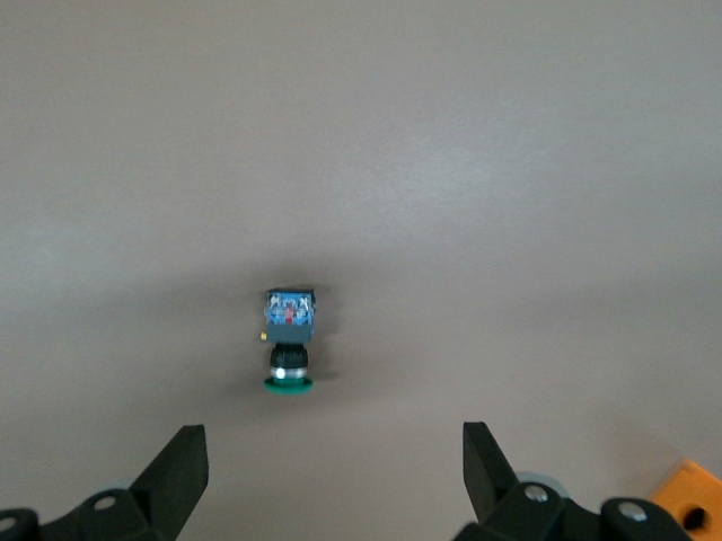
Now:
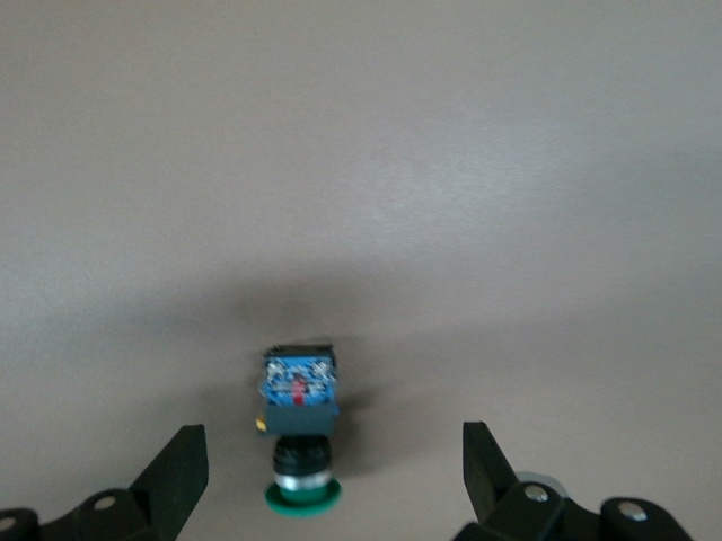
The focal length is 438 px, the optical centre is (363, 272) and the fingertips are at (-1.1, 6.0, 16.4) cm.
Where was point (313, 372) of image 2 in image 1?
[299, 303]
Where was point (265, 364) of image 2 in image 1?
[269, 297]
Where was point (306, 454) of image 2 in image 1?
[292, 356]
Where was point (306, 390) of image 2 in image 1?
[294, 314]
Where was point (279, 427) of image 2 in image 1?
[275, 338]
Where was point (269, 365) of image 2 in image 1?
[271, 298]
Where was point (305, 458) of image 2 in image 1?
[291, 358]
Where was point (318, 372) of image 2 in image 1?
[303, 304]
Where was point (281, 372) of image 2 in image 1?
[278, 302]
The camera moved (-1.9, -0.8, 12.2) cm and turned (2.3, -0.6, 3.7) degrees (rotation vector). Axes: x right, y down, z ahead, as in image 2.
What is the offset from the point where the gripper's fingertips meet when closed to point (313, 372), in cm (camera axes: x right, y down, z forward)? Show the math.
Same point in image 1: (299, 303)
Lens distortion: small
Without the rotation = (299, 303) rotated by (-2.3, 0.6, -3.7) degrees = (306, 325)
Disparity in y = 325 − 372 = -47 px
Pixels from centre = 325 − 272 = 53 px
Depth = (focal length × move down − pixels from centre × move ahead) / disparity = (438 × (-0.8) − 53 × 12.2) / (-47) = (-350.4 − 646.6) / (-47) = -997 / (-47) = 21.2 cm
Right of the camera = (x − centre x) × depth / focal length = (313 − 363) × 21.2 / 438 = -2.4 cm
Down from the camera = (y − centre y) × depth / focal length = (372 − 272) × 21.2 / 438 = 4.8 cm
Offset = (right, down, depth) − fingertips = (-2.4, 4.8, 21.2) − (-1.1, 6.0, 16.4) = (-1.3, -1.2, 4.8) cm
Is that point where the fingertips would close? no
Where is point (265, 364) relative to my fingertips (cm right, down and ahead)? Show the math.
Same point in image 1: (269, 297)
Lens distortion: small
Without the rotation = (269, 297) rotated by (-2.3, 0.6, -3.7) degrees = (276, 320)
Disparity in y = 320 − 364 = -44 px
Pixels from centre = 320 − 272 = 48 px
Depth = (focal length × move down − pixels from centre × move ahead) / disparity = (438 × (-0.8) − 48 × 12.2) / (-44) = (-350.4 − 585.6) / (-44) = -936 / (-44) = 21.3 cm
Right of the camera = (x − centre x) × depth / focal length = (265 − 363) × 21.3 / 438 = -4.8 cm
Down from the camera = (y − centre y) × depth / focal length = (364 − 272) × 21.3 / 438 = 4.5 cm
Offset = (right, down, depth) − fingertips = (-4.8, 4.5, 21.3) − (-1.1, 6.0, 16.4) = (-3.7, -1.5, 4.9) cm
Is that point where the fingertips would close? no
